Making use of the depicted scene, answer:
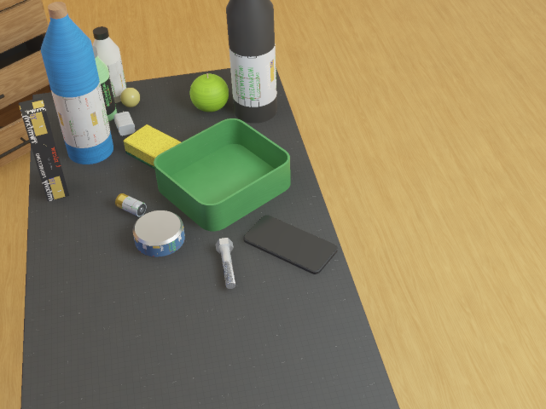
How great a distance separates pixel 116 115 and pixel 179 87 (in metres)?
0.171

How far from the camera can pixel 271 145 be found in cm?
147.7

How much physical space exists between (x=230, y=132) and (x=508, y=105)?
1.427 meters

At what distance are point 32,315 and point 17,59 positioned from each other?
1.661m

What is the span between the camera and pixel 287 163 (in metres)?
1.430

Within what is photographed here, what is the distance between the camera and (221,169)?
4.960 feet

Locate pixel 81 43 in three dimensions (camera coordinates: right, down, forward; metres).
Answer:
(-0.329, -0.278, 1.393)

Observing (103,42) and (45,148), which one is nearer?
(45,148)

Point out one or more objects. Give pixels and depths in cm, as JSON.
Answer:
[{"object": "box", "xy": [43, 148], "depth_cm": 139.1}, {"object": "bottle", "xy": [76, 89], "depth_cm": 142.6}]

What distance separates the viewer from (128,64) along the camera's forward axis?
2929 mm

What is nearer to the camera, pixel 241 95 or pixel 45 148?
pixel 45 148

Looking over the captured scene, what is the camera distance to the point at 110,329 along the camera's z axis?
1.247m

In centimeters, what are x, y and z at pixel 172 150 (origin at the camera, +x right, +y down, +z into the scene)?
(-18.2, -9.8, 147.3)

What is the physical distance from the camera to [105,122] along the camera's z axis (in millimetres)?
1515

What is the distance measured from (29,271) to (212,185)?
1.164 ft

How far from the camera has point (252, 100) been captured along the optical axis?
1.581 meters

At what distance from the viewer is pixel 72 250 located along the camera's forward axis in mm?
1375

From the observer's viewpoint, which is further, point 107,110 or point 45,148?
point 107,110
